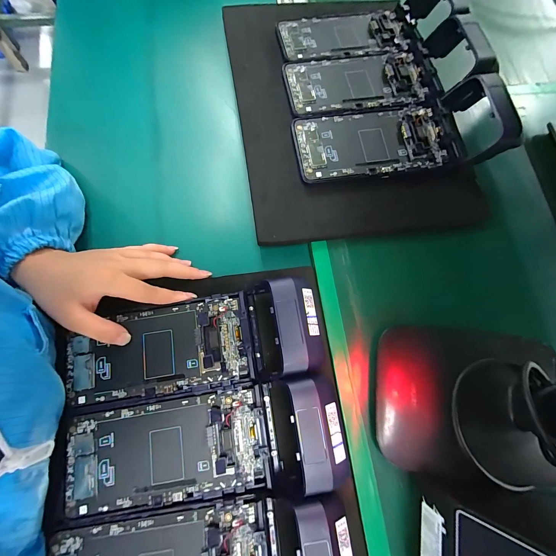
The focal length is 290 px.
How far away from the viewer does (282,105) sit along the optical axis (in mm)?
320

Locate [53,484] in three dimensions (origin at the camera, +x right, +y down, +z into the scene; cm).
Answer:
(-17.9, 16.4, 22.8)

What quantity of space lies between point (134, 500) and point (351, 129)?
398 millimetres

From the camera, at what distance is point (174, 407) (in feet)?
0.798

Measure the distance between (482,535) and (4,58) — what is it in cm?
185.9

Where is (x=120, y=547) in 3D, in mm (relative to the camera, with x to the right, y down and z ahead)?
(-118, 202, 215)

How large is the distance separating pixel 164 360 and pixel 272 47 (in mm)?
382

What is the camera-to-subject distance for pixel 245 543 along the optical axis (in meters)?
0.217

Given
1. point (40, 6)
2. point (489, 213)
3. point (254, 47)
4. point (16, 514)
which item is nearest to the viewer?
point (16, 514)

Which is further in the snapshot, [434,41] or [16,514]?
[434,41]

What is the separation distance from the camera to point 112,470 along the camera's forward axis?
23.0 cm

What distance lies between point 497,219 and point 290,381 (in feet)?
0.954

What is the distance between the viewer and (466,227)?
306mm

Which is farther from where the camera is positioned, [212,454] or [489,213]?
[489,213]

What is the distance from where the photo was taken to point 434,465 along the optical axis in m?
0.229

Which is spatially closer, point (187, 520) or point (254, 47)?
point (187, 520)

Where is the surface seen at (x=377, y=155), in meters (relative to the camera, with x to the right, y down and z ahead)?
(0.105, -0.129, 0.303)

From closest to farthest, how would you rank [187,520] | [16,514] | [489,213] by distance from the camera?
1. [16,514]
2. [187,520]
3. [489,213]

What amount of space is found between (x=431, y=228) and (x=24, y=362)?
14.62 inches

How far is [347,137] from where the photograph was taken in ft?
1.010

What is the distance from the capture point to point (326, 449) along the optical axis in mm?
206

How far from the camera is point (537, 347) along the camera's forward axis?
0.253 meters

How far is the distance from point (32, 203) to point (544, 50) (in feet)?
2.644
